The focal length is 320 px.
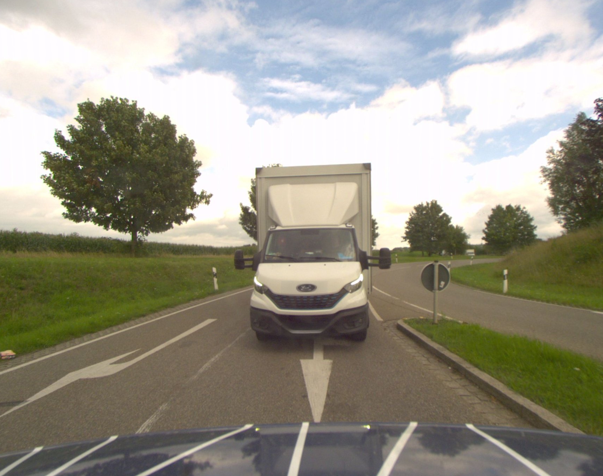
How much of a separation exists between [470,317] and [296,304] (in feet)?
19.1

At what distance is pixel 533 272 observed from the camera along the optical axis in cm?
1869

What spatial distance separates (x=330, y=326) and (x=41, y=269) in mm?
9965

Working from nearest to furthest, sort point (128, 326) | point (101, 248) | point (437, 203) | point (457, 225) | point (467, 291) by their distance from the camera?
point (128, 326) < point (467, 291) < point (101, 248) < point (437, 203) < point (457, 225)

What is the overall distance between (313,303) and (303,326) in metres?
0.60

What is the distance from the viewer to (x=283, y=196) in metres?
6.98

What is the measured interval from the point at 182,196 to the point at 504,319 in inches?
784

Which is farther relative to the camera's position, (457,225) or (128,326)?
(457,225)

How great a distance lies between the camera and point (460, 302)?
1147cm

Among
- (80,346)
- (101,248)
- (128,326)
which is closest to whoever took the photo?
(80,346)

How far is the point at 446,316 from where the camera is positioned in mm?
8650

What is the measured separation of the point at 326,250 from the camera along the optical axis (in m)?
7.44

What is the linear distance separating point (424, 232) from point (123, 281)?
55.4 meters

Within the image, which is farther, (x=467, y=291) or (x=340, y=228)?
(x=467, y=291)

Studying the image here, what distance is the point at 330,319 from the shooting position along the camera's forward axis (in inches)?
204

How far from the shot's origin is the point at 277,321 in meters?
4.73

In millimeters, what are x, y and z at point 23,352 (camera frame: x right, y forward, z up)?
(-4757, 5421, -1979)

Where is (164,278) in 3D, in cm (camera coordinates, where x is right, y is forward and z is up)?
(-607, 1425, -185)

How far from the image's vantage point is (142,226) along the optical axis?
70.6ft

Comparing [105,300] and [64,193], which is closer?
[105,300]

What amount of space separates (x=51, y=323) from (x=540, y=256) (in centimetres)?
2592

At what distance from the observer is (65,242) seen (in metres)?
27.9

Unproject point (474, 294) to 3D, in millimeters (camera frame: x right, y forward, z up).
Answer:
(7804, 14059, -2572)
